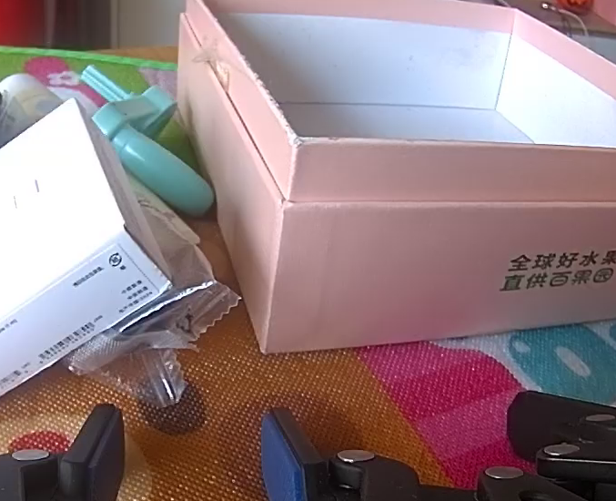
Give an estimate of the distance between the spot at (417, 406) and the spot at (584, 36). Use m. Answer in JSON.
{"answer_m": 2.489}

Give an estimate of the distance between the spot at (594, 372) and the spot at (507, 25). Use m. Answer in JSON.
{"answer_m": 0.241}

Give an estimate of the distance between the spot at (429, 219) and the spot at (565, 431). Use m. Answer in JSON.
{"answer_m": 0.070}

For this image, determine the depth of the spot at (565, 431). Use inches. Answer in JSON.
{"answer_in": 6.5}

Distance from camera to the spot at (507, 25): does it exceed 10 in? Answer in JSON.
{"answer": true}

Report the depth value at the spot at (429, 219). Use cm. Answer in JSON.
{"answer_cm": 19.4}

